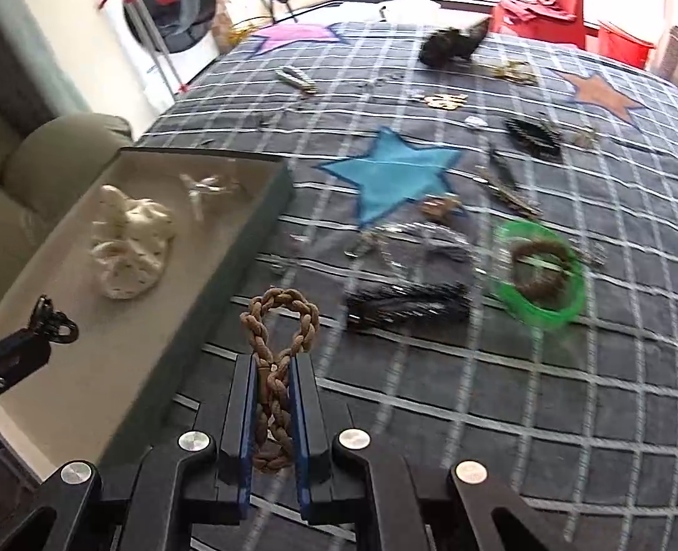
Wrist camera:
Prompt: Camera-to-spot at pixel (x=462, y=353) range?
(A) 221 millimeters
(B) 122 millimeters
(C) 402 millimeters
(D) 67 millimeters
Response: A

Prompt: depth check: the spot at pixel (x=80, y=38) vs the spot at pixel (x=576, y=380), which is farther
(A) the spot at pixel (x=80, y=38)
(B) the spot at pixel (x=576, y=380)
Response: A

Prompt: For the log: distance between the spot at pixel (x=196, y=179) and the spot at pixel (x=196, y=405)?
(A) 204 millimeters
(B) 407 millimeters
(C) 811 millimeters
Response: A

